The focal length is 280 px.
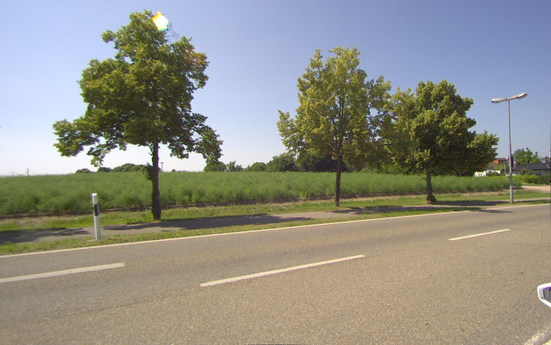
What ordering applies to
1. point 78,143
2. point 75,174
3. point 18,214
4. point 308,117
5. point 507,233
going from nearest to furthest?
point 507,233 → point 78,143 → point 308,117 → point 18,214 → point 75,174

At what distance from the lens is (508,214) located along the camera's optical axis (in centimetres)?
1121

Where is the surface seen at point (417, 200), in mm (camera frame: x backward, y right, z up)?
(-21819, 10803, -1917)

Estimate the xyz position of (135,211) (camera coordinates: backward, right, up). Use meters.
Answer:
(-16.27, -8.16, -2.06)

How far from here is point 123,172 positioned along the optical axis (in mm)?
38581

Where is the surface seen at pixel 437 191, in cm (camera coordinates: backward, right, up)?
(-2809, 1589, -166)

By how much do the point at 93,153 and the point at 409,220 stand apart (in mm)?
11481

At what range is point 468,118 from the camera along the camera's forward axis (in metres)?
21.5

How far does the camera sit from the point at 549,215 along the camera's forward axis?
10.9 meters

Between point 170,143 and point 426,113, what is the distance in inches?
651

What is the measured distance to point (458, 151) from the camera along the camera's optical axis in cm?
1960

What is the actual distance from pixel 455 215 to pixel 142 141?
11825mm

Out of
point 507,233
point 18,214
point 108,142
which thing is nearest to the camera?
point 507,233

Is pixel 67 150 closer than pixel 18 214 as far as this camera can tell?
Yes

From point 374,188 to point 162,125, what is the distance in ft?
69.1

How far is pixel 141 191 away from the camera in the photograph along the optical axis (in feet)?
60.8

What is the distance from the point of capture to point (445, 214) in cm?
1091

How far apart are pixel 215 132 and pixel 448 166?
1765 cm

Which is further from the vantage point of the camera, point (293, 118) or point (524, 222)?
point (293, 118)

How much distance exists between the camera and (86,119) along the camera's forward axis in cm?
1088

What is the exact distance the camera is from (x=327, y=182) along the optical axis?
2907 centimetres

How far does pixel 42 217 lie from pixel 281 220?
13232 millimetres

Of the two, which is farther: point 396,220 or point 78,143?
point 78,143
